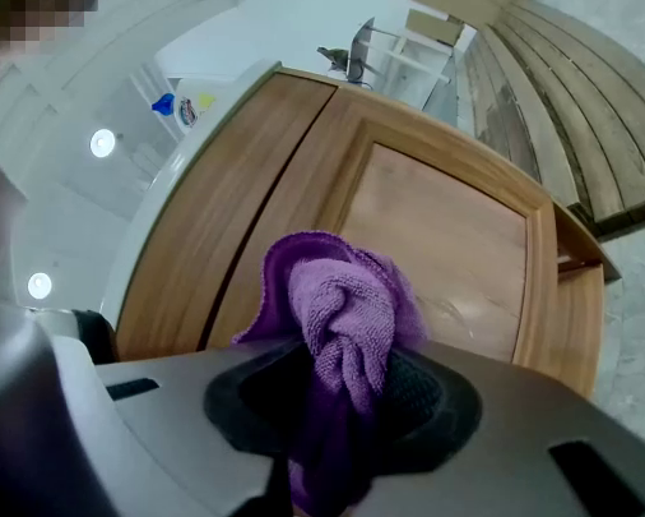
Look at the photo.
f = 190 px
Work out how far the cabinet door at column 454, row 225 is from the camera's viewpoint.
Answer:
13.2 cm
the depth at point column 267, row 281?
Answer:
10.5 cm
Give the depth of point column 372, row 241 relative to the camera.
Answer:
12.7 cm
How much distance separates the camera from point column 422, row 70?
Answer:
116.2 cm
I'm trying to figure out if point column 191, row 114 or point column 274, row 170 is closer to the camera. Which?
Answer:
point column 274, row 170
Please give distance of point column 372, row 241 from the cabinet door at column 454, row 225.
Answer:
7.3 cm
